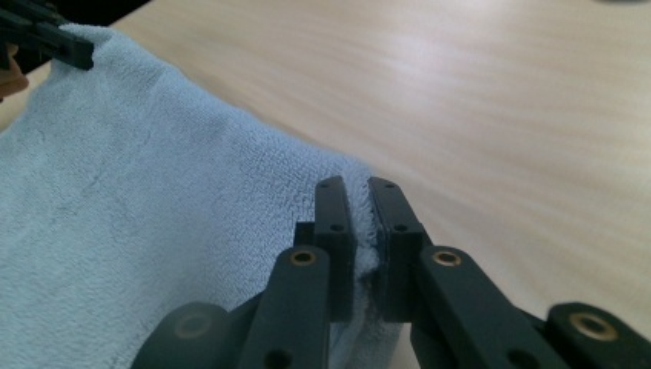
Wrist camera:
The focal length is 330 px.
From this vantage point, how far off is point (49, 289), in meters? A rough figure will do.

0.19 metres

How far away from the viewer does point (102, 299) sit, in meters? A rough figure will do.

0.18 metres

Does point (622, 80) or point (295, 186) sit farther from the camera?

point (622, 80)

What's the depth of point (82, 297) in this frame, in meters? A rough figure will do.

0.19 metres

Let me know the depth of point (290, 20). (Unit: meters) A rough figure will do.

0.34 metres

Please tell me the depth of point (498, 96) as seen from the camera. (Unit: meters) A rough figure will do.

0.21 metres

